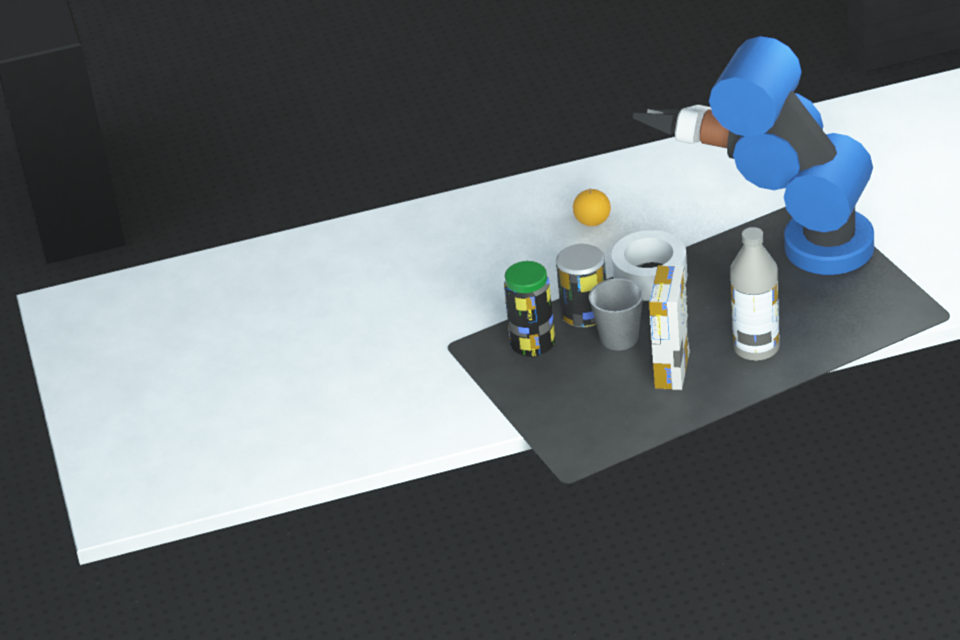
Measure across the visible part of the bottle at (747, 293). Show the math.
Actual span ≈ 6.7 cm
Endpoints: (731, 294), (777, 292)
Apparent span = √((777 - 731)² + (294 - 292)²) = 46 px
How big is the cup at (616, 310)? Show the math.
Actual span ≈ 10.6 cm
Endpoints: (616, 279), (616, 349)
Apparent span = 349 - 279 = 70 px
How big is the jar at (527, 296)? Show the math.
Actual span ≈ 14.7 cm
Endpoints: (524, 261), (533, 355)
Apparent span = √((533 - 524)² + (355 - 261)²) = 94 px
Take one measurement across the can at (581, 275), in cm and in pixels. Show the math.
Actual span ≈ 12.6 cm
Endpoints: (579, 244), (585, 326)
Apparent span = √((585 - 579)² + (326 - 244)²) = 82 px
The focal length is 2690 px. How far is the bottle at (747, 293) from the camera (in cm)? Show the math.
Distance = focal length · actual span / apparent span = 2690 · 6.7 / 46 = 391.8 cm
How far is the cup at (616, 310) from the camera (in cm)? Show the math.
Distance = focal length · actual span / apparent span = 2690 · 10.6 / 70 = 407.3 cm
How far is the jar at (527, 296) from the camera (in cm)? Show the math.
Distance = focal length · actual span / apparent span = 2690 · 14.7 / 94 = 420.7 cm
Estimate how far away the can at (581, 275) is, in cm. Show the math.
Distance = focal length · actual span / apparent span = 2690 · 12.6 / 82 = 413.3 cm
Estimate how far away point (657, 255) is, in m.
4.184
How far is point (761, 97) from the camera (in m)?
3.980
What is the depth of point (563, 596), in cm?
459.1
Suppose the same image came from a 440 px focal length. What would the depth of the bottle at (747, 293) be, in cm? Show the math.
Distance = focal length · actual span / apparent span = 440 · 6.7 / 46 = 64.1 cm
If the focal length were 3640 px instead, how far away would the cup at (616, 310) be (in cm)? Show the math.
Distance = focal length · actual span / apparent span = 3640 · 10.6 / 70 = 551.2 cm
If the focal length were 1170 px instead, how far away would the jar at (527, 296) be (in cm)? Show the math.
Distance = focal length · actual span / apparent span = 1170 · 14.7 / 94 = 183.0 cm
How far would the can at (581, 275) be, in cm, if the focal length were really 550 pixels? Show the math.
Distance = focal length · actual span / apparent span = 550 · 12.6 / 82 = 84.5 cm
